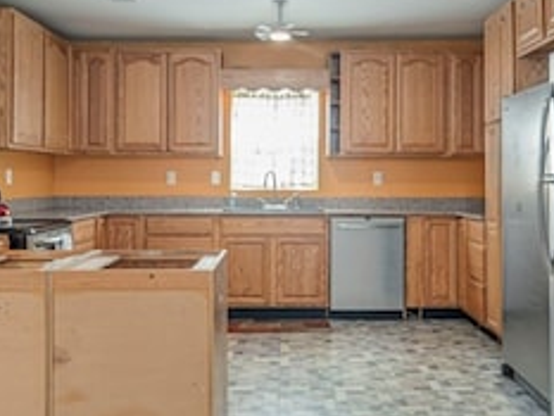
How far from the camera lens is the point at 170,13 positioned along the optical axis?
5.49m

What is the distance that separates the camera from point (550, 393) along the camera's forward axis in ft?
11.4

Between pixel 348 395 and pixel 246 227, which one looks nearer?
pixel 348 395

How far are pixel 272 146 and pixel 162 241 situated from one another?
4.33 ft

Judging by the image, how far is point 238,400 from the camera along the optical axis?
3942 millimetres

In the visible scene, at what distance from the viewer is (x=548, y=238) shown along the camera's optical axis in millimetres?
3404

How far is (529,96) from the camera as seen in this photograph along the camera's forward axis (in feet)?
12.2

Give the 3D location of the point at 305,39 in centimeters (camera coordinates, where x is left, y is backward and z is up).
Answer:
(-25, -642, 145)

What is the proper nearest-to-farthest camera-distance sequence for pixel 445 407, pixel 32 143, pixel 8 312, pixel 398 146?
pixel 8 312 < pixel 445 407 < pixel 32 143 < pixel 398 146

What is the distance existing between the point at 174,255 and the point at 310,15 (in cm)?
321

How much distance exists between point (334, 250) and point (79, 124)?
7.74ft

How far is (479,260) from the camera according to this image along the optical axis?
18.3 ft

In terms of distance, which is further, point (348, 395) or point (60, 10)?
point (60, 10)

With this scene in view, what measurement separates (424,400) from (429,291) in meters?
2.25

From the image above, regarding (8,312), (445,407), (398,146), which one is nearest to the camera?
(8,312)

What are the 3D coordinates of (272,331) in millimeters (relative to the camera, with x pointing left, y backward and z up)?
(34, -5688, -923)

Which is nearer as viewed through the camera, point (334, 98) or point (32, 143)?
point (32, 143)

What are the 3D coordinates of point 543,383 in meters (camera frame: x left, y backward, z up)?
(-1.29, -3.67, -0.85)

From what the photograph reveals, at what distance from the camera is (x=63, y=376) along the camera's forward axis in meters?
2.42

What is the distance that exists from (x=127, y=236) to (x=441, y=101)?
2.83m

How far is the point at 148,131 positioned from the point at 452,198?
271cm

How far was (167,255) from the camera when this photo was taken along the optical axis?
114 inches

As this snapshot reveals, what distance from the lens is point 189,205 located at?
6616mm
